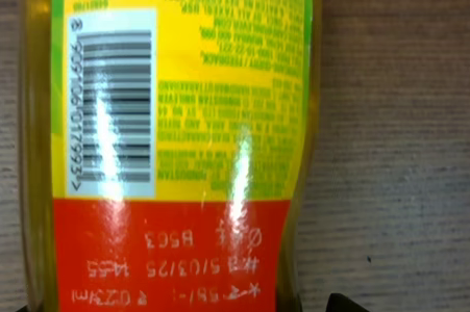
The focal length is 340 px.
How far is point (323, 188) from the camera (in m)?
0.108
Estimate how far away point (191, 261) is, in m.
0.056
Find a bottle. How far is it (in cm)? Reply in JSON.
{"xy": [169, 83], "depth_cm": 5.4}
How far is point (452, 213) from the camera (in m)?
0.111
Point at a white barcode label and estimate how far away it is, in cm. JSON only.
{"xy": [110, 56], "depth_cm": 5.4}
